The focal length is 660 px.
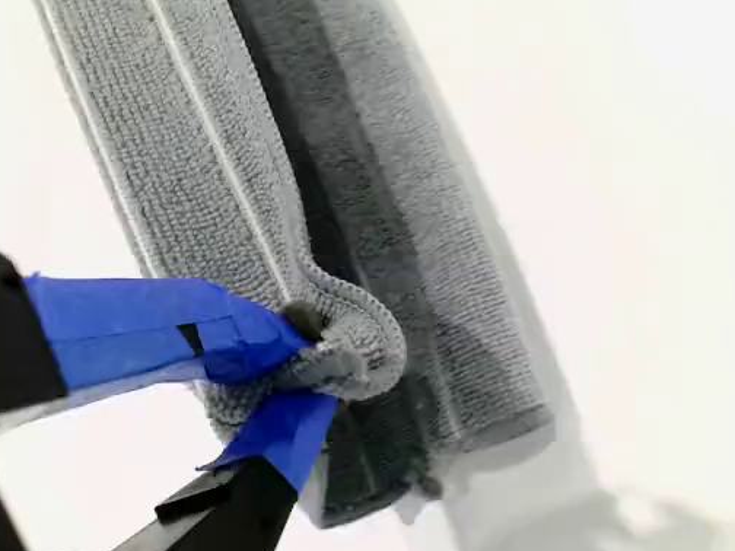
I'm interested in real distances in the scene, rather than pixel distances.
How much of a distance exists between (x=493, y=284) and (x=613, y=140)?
45 mm

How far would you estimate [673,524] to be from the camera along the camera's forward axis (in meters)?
0.150

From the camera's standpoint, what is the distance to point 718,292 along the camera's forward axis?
14.5cm

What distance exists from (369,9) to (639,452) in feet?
0.448

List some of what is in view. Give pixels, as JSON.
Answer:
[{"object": "towel", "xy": [203, 171]}]

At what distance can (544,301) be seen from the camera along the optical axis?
165mm

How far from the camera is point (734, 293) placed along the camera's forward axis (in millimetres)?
143

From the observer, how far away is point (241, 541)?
0.096 meters

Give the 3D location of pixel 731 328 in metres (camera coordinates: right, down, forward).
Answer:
(0.080, 0.012, 0.143)

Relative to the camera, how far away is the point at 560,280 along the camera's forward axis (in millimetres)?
162

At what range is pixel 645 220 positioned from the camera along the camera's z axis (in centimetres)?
15.1

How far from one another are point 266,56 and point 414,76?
4.4 centimetres

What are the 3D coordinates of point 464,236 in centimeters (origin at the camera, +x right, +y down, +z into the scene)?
(2.5, -1.0, 17.3)

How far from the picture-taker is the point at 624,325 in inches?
6.05

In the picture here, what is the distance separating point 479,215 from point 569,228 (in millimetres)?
24
